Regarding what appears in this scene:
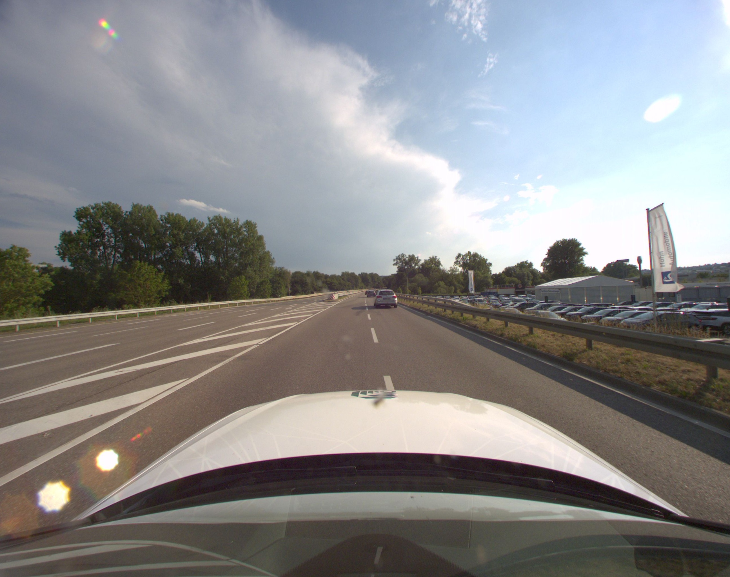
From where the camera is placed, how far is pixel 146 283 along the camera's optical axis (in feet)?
127

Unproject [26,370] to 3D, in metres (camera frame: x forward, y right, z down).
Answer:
(6.06, -7.62, 1.83)

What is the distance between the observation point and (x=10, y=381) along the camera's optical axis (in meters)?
5.16

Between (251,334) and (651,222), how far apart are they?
62.4ft

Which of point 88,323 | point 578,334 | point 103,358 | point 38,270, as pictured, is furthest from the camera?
point 38,270

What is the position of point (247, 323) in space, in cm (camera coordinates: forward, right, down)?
(1340, -601, 178)

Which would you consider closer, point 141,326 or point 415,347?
point 415,347

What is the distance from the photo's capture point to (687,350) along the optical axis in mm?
3778

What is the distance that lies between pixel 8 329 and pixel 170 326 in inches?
407

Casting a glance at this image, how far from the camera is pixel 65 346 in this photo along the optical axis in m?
9.46

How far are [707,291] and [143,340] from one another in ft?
238

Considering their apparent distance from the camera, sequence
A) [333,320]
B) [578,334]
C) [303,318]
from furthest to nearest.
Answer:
[303,318] → [333,320] → [578,334]

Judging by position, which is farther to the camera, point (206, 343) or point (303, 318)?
point (303, 318)

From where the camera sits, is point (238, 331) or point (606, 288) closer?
point (238, 331)

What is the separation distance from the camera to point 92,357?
7.19 m

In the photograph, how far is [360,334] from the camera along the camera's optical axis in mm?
9403

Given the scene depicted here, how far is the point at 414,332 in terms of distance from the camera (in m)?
9.52

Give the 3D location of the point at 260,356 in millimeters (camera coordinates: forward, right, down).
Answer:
(6335, -2542, 1585)

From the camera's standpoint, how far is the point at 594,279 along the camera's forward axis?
46.2m

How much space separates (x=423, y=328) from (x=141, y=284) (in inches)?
1843

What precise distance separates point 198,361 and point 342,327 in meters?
5.77

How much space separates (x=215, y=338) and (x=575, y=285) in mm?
54935

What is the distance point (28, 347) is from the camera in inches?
391
